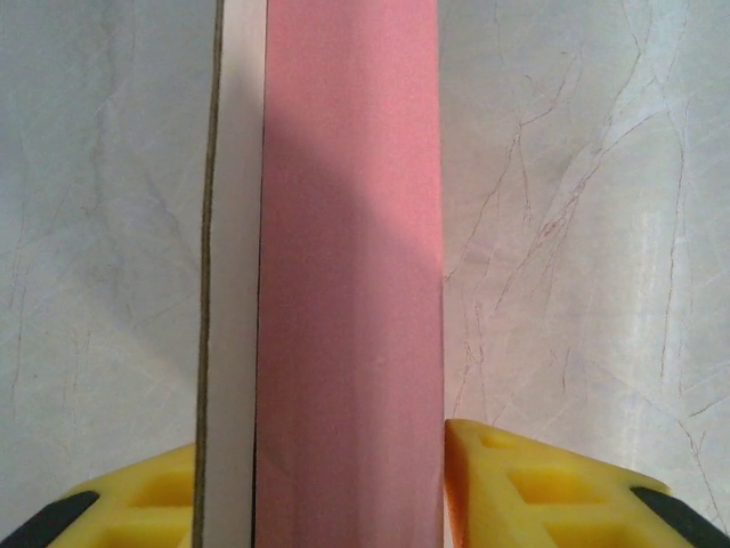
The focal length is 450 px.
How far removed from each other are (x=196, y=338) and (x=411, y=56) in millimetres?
173

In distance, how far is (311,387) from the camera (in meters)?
0.062

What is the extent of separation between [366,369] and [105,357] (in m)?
0.193

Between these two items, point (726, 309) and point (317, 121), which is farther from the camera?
point (726, 309)

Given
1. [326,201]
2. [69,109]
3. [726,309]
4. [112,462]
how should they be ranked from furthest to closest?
[69,109] → [112,462] → [726,309] → [326,201]

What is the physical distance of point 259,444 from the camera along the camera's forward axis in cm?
6.1

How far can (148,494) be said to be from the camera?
0.067m

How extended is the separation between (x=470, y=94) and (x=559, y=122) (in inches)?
1.65

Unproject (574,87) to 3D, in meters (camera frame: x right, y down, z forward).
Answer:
(0.098, -0.085, 0.201)

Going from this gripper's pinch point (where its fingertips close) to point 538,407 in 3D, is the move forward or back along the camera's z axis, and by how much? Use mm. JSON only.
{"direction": "forward", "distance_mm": 93}

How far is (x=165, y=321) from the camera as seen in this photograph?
0.209 m

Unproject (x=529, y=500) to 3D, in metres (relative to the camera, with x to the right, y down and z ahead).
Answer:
(0.028, 0.037, 0.072)

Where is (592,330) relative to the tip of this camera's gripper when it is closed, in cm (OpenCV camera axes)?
(9.8, -1.2, 9.5)

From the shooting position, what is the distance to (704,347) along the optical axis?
0.181 metres

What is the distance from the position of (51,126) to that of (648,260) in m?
0.294

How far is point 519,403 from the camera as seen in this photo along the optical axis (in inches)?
7.36

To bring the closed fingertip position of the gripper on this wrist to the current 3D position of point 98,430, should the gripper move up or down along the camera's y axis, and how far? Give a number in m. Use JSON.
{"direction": "down", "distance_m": 0.037}

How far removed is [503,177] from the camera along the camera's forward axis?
20.0 centimetres

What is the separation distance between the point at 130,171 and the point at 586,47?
0.738ft

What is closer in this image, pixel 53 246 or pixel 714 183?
pixel 714 183

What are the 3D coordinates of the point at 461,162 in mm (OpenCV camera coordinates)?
(47, -51, 203)

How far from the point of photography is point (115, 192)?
0.221 m

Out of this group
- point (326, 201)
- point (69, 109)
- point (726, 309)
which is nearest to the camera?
point (326, 201)

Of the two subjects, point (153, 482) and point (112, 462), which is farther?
point (112, 462)

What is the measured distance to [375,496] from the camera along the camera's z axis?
0.061m

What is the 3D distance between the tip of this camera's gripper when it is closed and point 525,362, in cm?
11.9

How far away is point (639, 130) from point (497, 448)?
0.181 metres
